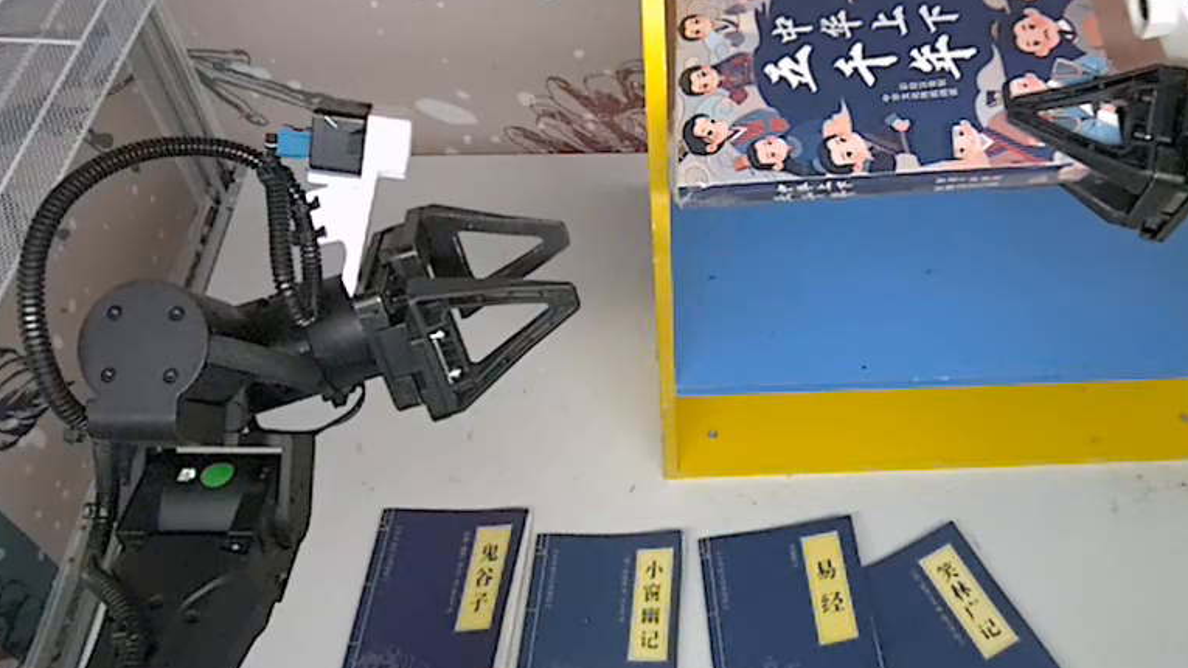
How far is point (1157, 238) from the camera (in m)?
0.62
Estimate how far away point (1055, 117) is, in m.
0.60
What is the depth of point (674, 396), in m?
0.89
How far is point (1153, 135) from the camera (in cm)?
56.5
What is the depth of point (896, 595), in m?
0.90
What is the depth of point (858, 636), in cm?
86.5
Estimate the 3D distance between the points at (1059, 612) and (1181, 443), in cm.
20.5
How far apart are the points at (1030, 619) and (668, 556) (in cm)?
29.2
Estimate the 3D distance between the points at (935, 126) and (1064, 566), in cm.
48.8
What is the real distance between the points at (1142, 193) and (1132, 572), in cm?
47.1
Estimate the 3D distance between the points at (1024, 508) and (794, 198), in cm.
48.8
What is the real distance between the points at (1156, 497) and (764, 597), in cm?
35.5
